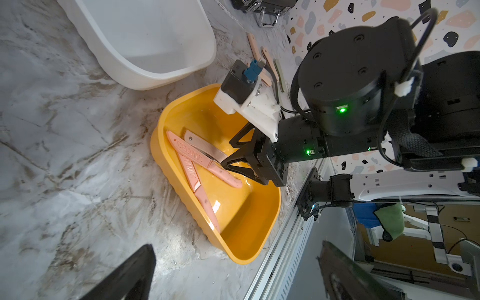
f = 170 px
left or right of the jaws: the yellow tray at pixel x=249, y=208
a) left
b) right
b
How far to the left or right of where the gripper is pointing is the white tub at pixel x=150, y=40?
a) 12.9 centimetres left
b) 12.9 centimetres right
a
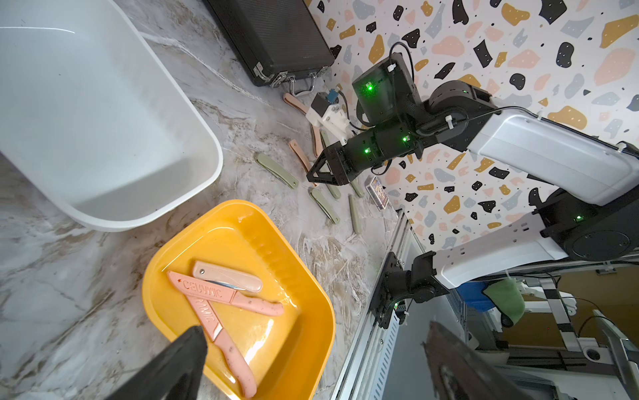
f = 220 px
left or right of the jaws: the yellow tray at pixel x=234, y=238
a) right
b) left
b
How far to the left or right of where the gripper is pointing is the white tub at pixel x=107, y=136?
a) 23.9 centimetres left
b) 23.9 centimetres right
a
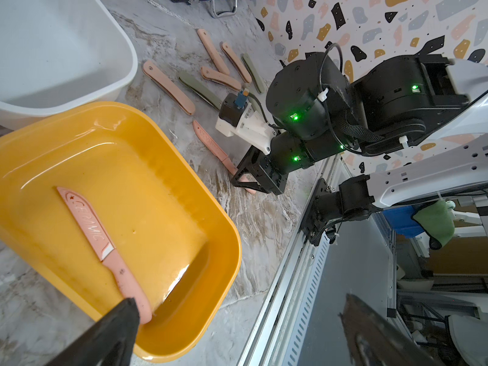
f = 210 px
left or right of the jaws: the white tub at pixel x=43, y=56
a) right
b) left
b
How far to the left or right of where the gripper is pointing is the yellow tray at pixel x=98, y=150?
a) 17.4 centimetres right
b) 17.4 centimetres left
b
